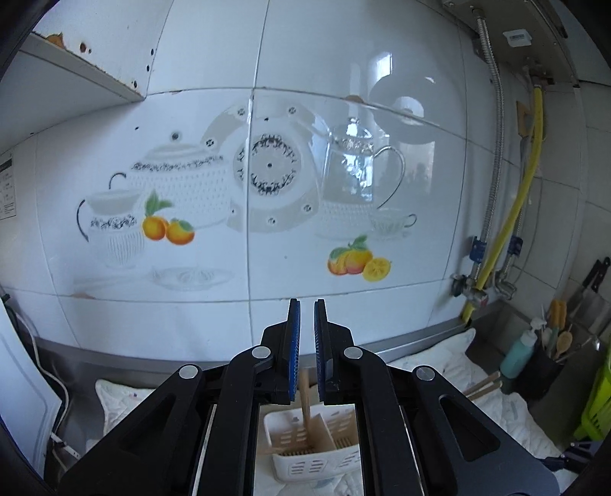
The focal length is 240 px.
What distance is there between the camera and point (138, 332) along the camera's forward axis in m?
0.26

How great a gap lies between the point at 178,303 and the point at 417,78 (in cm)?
44.5

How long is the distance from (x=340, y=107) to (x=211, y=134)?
0.15 m

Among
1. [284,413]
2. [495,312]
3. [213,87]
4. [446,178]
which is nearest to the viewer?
[213,87]

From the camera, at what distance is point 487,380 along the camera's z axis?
35.6cm

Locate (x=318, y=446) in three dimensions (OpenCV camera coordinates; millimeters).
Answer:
(13, 250, 214)

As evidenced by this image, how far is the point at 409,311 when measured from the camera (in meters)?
0.38

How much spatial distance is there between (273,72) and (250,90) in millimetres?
34

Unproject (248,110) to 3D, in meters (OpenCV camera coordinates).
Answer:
(-0.063, -0.144, 0.213)

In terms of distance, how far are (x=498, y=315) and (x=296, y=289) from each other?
0.59 meters

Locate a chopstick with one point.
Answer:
(306, 401)

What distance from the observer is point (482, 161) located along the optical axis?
0.32m

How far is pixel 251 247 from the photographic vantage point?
26.5 centimetres

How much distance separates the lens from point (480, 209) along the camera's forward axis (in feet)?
1.15

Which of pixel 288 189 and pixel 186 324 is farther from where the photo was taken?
pixel 186 324

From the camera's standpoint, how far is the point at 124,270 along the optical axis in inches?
8.96

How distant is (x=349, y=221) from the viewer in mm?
287

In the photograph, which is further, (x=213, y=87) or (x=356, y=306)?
(x=356, y=306)
